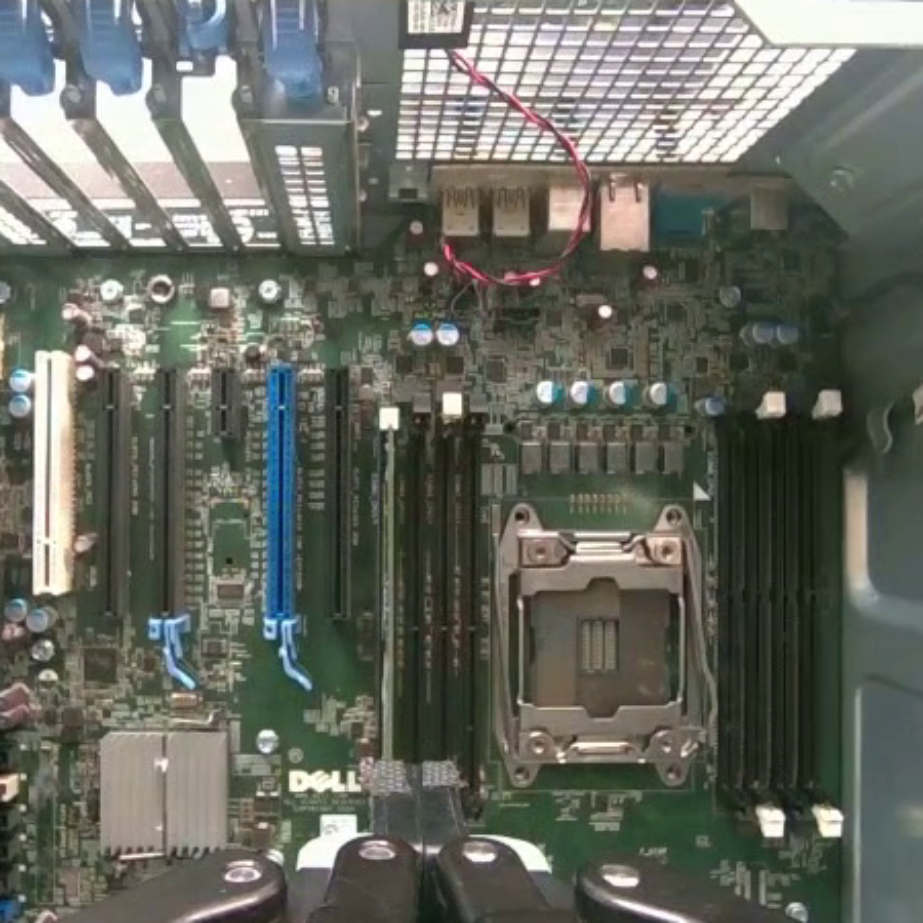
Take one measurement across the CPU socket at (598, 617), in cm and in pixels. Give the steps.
Physical span ≈ 8.4 cm
Edges: (598, 532), (598, 761)
Span in pixels = 761 - 532 = 229 px
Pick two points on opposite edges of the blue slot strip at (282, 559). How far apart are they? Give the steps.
Physical span ≈ 11.0 cm
Edges: (272, 366), (288, 675)
Span in pixels = √((288 - 272)² + (675 - 366)²) = 309 px
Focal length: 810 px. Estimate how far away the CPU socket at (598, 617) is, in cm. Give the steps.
Distance from the camera = focal length · physical span / span in pixels = 810 · 8.4 / 229 = 29.7 cm
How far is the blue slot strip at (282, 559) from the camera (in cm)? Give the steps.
Distance from the camera = focal length · physical span / span in pixels = 810 · 11.0 / 309 = 28.8 cm
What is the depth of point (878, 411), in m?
0.282
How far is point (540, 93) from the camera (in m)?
0.220
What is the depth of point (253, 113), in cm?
19.3
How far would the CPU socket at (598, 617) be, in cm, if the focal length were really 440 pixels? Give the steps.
Distance from the camera = focal length · physical span / span in pixels = 440 · 8.4 / 229 = 16.1 cm
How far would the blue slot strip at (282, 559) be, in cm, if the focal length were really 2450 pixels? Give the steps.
Distance from the camera = focal length · physical span / span in pixels = 2450 · 11.0 / 309 = 87.2 cm
